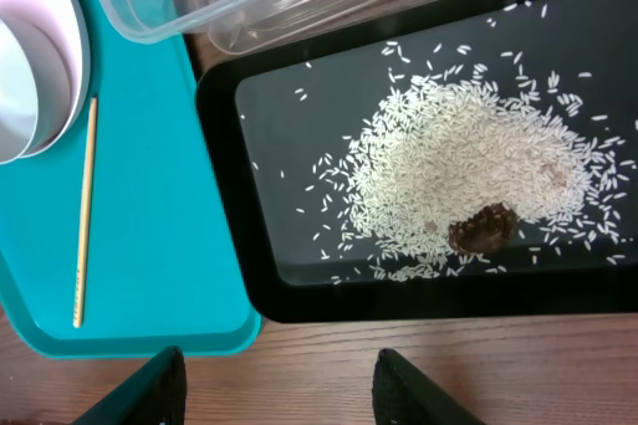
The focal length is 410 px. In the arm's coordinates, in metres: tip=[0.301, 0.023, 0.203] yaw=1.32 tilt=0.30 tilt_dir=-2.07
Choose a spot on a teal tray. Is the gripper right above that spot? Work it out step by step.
Teal tray: at (166, 300)
Where the gripper would land: (364, 172)
Error right in the picture ≈ -0.172 m
Error up in the picture ≈ -0.134 m
Picture right, in the arm's axes = (cos(yaw), sin(yaw)) = (cos(1.32), sin(1.32)) = (0.248, 0.969)
Picture up, in the arm's axes = (-sin(yaw), cos(yaw)) = (-0.969, 0.248)
Move = error right × picture right + error up × picture up = -0.172 × (0.248, 0.969) + (-0.134) × (-0.969, 0.248) = (0.087, -0.200) m
New position = tip + move = (0.301, 0.023) + (0.087, -0.200) = (0.388, -0.177) m
Distance to move = √(0.087² + (-0.200)²) = 0.218 m
Lined up (within 0.02 m)? 0.218 ≥ 0.02, so no
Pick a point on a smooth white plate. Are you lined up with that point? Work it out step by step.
Smooth white plate: at (61, 31)
Where the gripper would land: (364, 172)
Error right in the picture ≈ -0.234 m
Error up in the picture ≈ 0.095 m
Picture right, in the arm's axes = (cos(yaw), sin(yaw)) = (cos(1.32), sin(1.32)) = (0.248, 0.969)
Picture up, in the arm's axes = (-sin(yaw), cos(yaw)) = (-0.969, 0.248)
Move = error right × picture right + error up × picture up = -0.234 × (0.248, 0.969) + 0.095 × (-0.969, 0.248) = (-0.150, -0.203) m
New position = tip + move = (0.301, 0.023) + (-0.150, -0.203) = (0.151, -0.180) m
Distance to move = √((-0.150)² + (-0.203)²) = 0.252 m
Lined up (within 0.02 m)? 0.252 ≥ 0.02, so no
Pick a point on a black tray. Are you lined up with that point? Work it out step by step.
Black tray: at (627, 287)
Where the gripper would land: (364, 172)
Error right in the picture ≈ 0.164 m
Error up in the picture ≈ -0.056 m
Picture right, in the arm's axes = (cos(yaw), sin(yaw)) = (cos(1.32), sin(1.32)) = (0.248, 0.969)
Picture up, in the arm's axes = (-sin(yaw), cos(yaw)) = (-0.969, 0.248)
Move = error right × picture right + error up × picture up = 0.164 × (0.248, 0.969) + (-0.056) × (-0.969, 0.248) = (0.095, 0.145) m
New position = tip + move = (0.301, 0.023) + (0.095, 0.145) = (0.396, 0.168) m
Distance to move = √(0.095² + 0.145²) = 0.173 m
Lined up (within 0.02 m)? 0.173 ≥ 0.02, so no
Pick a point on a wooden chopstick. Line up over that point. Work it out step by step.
Wooden chopstick: at (95, 100)
Where the gripper would land: (364, 172)
Error right in the picture ≈ -0.218 m
Error up in the picture ≈ 0.044 m
Picture right, in the arm's axes = (cos(yaw), sin(yaw)) = (cos(1.32), sin(1.32)) = (0.248, 0.969)
Picture up, in the arm's axes = (-sin(yaw), cos(yaw)) = (-0.969, 0.248)
Move = error right × picture right + error up × picture up = -0.218 × (0.248, 0.969) + 0.044 × (-0.969, 0.248) = (-0.097, -0.200) m
New position = tip + move = (0.301, 0.023) + (-0.097, -0.200) = (0.204, -0.177) m
Distance to move = √((-0.097)² + (-0.200)²) = 0.222 m
Lined up before moving (within 0.02 m)? 0.222 ≥ 0.02, so no
